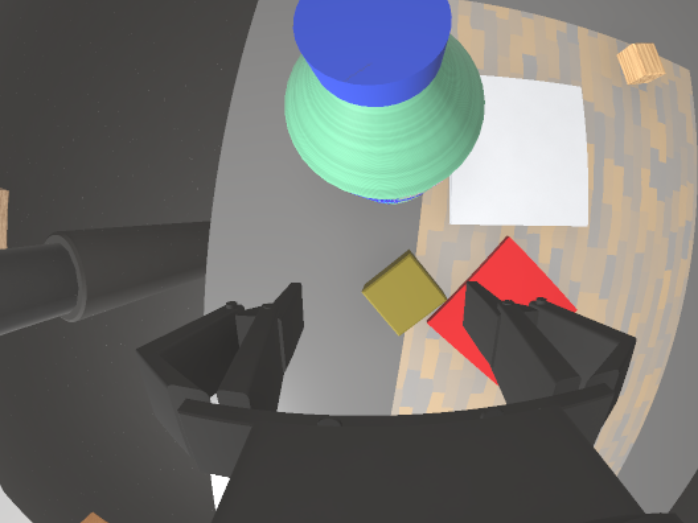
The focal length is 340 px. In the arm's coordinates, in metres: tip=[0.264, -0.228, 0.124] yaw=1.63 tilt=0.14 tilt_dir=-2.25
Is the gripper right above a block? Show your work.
Block: pixel (403, 292)
Spot straight below the gripper: (387, 289)
Error right in the picture ≈ 0.010 m
Error up in the picture ≈ -0.002 m
Picture right, in the arm's axes = (cos(yaw), sin(yaw)) = (cos(1.63), sin(1.63)) = (-0.059, 0.998)
Picture up, in the arm's axes = (-sin(yaw), cos(yaw)) = (-0.998, -0.059)
Move = error right * picture right + error up * picture up = 0.010 * (-0.059, 0.998) + (-0.002) * (-0.998, -0.059) = (0.001, 0.010) m
Goal = tip + move = (0.264, -0.228) + (0.001, 0.010) = (0.265, -0.218) m
Distance to move = sqrt(0.001^2 + 0.010^2) = 0.010 m
Lined up (within 0.02 m)? 0.010 < 0.02, so yes
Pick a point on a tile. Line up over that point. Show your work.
Tile: pixel (506, 283)
Spot straight below the gripper: (387, 289)
Error right in the picture ≈ 0.078 m
Error up in the picture ≈ -0.002 m
Picture right, in the arm's axes = (cos(yaw), sin(yaw)) = (cos(1.63), sin(1.63)) = (-0.059, 0.998)
Picture up, in the arm's axes = (-sin(yaw), cos(yaw)) = (-0.998, -0.059)
Move = error right * picture right + error up * picture up = 0.078 * (-0.059, 0.998) + (-0.002) * (-0.998, -0.059) = (-0.003, 0.078) m
Goal = tip + move = (0.264, -0.228) + (-0.003, 0.078) = (0.261, -0.150) m
Distance to move = sqrt((-0.003)^2 + 0.078^2) = 0.078 m
Lined up before the move (within 0.02 m)? 0.078 >= 0.02, so no
